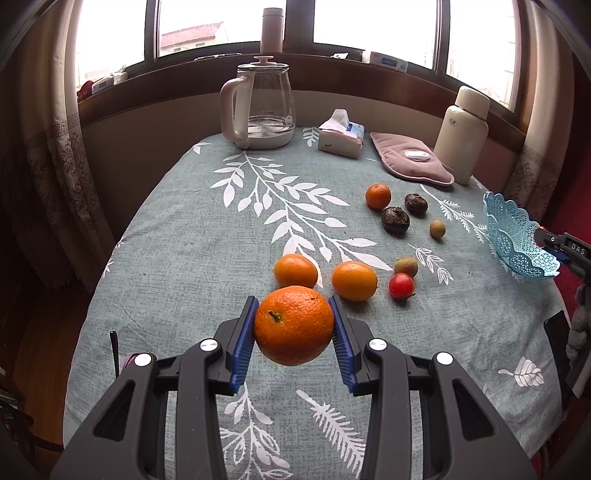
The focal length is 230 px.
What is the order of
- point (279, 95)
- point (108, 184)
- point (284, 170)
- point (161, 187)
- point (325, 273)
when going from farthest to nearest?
point (108, 184) > point (279, 95) > point (284, 170) > point (161, 187) > point (325, 273)

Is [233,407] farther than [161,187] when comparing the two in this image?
No

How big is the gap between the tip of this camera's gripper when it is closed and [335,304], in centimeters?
3.0

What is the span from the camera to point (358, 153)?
0.44 meters

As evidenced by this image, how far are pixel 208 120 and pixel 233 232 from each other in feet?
1.70

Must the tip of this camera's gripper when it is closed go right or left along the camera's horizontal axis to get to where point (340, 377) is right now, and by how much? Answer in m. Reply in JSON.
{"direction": "right", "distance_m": 0.038}

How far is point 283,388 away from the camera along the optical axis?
0.15 metres

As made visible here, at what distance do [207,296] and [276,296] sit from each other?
0.13 meters

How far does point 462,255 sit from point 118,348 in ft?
1.42

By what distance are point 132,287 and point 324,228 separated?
0.24 metres

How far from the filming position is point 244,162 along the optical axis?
15.50 inches

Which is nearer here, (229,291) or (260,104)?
(229,291)

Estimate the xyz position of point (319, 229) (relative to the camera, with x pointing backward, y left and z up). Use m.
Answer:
(-0.285, -0.033, 0.018)

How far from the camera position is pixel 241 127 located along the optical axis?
416mm

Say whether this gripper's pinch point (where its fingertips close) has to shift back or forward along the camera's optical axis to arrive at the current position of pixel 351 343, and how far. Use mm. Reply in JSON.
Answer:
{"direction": "back", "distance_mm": 54}

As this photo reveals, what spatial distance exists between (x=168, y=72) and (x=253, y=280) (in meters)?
0.69

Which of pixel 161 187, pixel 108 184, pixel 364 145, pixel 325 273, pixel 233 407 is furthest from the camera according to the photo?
pixel 108 184

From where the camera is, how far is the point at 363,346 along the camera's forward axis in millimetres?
77

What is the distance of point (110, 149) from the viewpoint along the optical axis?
0.58 meters

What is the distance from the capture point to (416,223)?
0.31 meters

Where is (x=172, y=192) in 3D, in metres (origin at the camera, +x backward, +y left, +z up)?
(-0.309, 0.185, 0.078)

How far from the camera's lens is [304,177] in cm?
36.7

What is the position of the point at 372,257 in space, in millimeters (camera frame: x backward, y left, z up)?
(-256, -92, -16)

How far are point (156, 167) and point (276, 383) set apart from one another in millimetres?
791

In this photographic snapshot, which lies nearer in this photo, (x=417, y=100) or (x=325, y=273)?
(x=325, y=273)

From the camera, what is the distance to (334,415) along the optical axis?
13.4 cm

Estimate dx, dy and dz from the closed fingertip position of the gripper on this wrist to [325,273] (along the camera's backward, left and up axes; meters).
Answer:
(-0.106, -0.034, 0.004)
